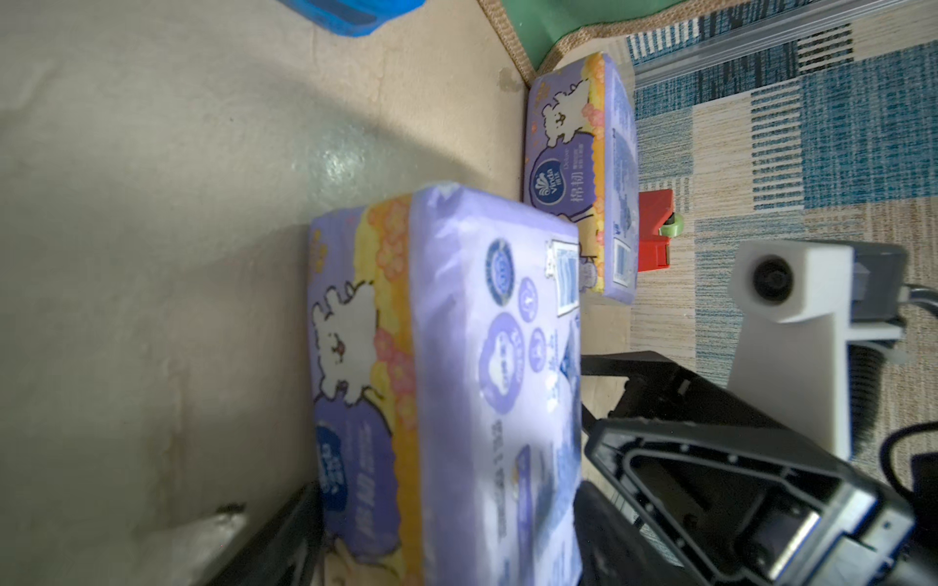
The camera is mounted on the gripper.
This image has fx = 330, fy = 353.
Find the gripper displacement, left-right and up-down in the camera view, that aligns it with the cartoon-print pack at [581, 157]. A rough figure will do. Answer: Right: 7cm, up: 7cm
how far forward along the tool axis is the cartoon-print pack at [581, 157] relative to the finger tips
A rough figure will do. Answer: 13cm
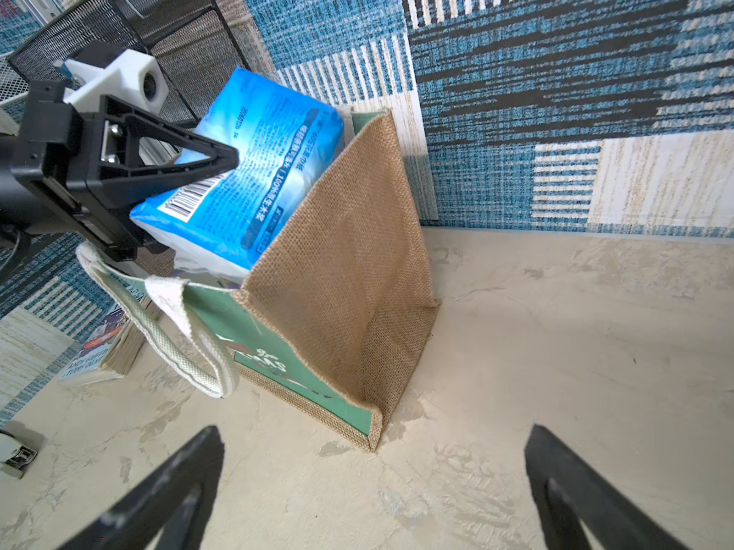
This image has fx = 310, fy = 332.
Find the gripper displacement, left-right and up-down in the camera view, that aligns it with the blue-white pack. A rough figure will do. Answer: Left: 10cm, up: 3cm
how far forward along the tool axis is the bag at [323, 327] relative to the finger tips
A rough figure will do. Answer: 12cm
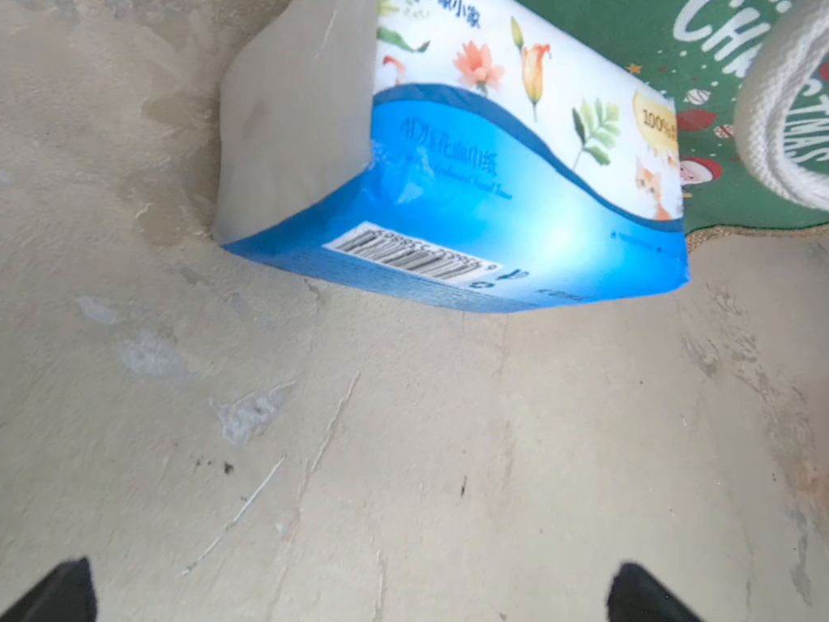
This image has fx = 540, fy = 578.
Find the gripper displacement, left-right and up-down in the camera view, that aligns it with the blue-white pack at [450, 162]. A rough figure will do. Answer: Right: 2cm, up: 5cm
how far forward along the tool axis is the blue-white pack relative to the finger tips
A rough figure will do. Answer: 5cm
